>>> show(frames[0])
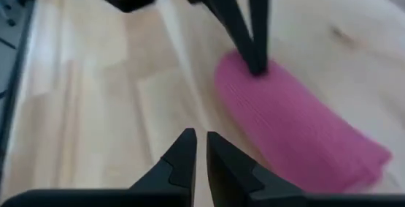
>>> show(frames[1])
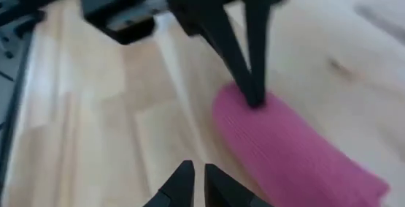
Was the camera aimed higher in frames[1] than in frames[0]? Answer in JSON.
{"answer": "yes"}
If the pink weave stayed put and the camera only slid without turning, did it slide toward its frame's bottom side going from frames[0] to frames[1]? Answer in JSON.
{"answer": "no"}
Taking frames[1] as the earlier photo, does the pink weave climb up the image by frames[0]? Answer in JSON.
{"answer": "yes"}
